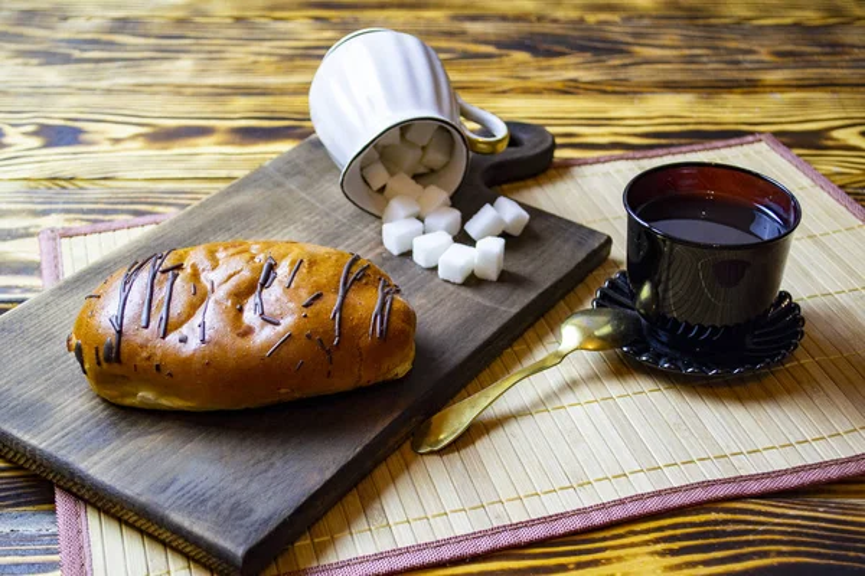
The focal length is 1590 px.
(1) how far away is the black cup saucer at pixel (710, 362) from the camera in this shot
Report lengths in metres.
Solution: About 0.731m.
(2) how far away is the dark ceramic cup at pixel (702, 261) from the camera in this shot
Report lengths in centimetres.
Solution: About 70.0cm.
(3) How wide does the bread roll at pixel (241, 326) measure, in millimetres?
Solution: About 72mm.
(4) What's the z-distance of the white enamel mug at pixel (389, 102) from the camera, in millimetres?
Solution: About 800mm.
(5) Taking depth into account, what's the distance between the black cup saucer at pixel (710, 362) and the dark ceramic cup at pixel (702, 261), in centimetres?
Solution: About 5.6cm.
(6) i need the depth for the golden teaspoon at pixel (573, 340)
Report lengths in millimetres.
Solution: About 743mm.
